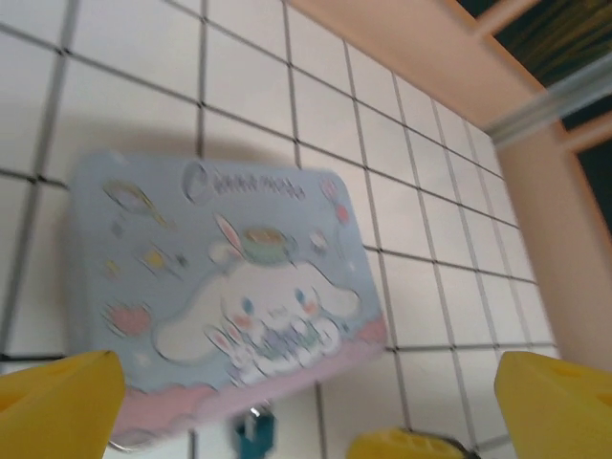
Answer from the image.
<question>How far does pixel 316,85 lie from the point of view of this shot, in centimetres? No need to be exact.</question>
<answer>43 cm.</answer>
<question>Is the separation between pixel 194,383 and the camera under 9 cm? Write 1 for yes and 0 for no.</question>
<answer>0</answer>
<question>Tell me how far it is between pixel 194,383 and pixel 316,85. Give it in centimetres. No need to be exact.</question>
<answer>36 cm.</answer>
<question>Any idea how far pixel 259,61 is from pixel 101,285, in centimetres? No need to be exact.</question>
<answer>30 cm.</answer>
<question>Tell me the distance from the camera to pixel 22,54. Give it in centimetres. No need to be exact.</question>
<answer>24 cm.</answer>
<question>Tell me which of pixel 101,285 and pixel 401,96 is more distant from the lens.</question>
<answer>Pixel 401,96.</answer>
